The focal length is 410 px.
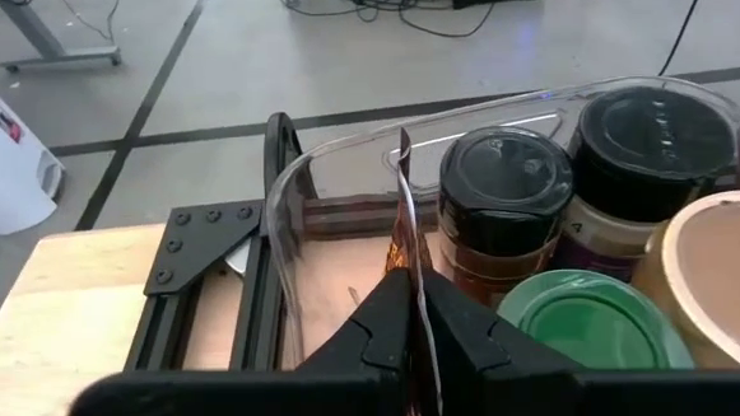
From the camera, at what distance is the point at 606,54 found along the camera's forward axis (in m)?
1.682

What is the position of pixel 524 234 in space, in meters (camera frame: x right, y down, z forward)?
(0.046, 0.008, 0.122)

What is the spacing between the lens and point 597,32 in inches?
70.31

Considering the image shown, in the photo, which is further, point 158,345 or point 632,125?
point 158,345

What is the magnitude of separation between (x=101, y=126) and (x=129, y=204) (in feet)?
1.902

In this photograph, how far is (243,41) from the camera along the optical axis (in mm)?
2129

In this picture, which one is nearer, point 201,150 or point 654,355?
point 654,355

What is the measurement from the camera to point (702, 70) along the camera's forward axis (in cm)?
155.6

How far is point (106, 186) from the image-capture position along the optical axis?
156.3cm

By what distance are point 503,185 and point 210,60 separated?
2.225 m

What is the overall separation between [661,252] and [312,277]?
17.5cm

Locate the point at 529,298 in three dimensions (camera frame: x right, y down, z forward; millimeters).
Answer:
(39, 22, 100)

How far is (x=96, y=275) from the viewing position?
25.3cm

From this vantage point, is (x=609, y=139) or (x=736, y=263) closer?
(x=736, y=263)

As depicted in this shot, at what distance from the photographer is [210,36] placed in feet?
7.234

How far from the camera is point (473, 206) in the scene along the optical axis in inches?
4.79

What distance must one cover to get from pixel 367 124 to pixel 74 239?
1.374m
